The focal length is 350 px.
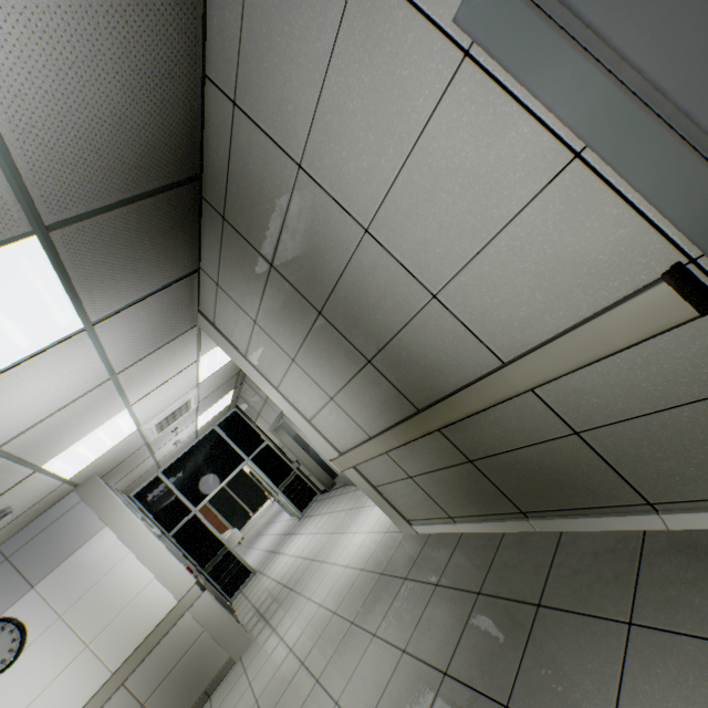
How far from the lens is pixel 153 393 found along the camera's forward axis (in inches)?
179

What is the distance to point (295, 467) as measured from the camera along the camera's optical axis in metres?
9.27

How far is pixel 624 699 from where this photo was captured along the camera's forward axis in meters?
1.37

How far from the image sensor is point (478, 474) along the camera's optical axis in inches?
97.1

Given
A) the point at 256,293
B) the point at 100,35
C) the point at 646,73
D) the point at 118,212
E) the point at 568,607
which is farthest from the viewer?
the point at 256,293

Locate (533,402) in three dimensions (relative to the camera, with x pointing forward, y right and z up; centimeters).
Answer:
(181, 92, -25)

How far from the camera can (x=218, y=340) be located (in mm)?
3910

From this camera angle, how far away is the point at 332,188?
1.80 meters

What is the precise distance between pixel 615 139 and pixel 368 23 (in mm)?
938

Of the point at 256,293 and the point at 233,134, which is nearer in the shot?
the point at 233,134

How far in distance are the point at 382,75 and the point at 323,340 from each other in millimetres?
1670

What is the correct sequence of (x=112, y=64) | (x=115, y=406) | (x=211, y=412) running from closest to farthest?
(x=112, y=64) → (x=115, y=406) → (x=211, y=412)

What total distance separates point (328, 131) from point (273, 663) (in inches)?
201

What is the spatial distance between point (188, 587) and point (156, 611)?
434 mm

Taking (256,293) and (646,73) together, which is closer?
(646,73)

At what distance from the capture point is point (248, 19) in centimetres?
154

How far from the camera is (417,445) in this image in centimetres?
273

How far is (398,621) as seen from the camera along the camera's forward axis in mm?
2814

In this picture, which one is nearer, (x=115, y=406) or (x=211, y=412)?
(x=115, y=406)

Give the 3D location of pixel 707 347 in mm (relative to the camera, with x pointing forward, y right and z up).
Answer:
(1223, 1221, 21)

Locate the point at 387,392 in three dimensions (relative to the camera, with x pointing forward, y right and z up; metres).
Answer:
(2.56, 0.24, -0.28)

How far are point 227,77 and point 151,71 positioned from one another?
0.35 m

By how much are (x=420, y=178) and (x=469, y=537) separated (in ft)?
9.09
